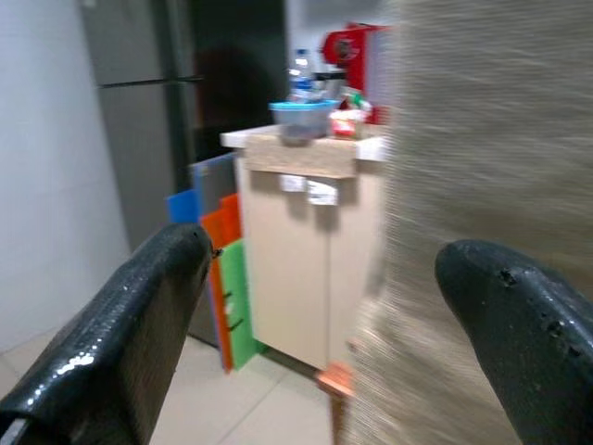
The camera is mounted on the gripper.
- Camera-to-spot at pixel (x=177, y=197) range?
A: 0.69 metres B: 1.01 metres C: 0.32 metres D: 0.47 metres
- B
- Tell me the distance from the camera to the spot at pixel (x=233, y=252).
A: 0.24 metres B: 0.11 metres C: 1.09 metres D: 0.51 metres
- C
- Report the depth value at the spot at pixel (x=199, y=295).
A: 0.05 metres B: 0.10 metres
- B
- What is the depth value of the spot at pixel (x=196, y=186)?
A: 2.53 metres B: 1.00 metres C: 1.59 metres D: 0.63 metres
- B
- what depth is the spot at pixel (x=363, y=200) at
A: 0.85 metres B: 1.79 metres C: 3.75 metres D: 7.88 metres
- A
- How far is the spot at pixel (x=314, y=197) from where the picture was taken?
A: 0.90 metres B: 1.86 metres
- A
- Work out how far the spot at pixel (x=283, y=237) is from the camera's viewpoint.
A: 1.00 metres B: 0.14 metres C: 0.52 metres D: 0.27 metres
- A
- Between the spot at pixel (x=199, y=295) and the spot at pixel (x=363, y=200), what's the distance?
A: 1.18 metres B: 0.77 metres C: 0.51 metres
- B
